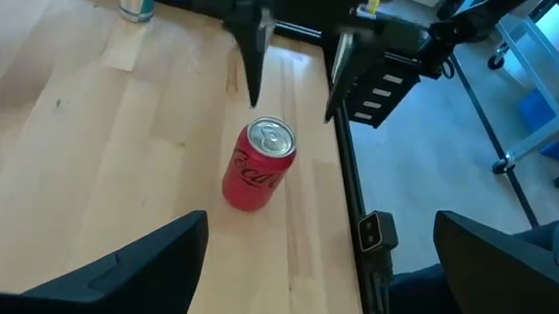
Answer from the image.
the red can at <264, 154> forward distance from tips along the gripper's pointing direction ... 0.230 metres
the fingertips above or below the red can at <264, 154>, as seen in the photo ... below
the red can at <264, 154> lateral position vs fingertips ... 0.034 metres left
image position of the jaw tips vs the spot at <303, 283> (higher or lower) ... higher
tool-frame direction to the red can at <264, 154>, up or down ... down
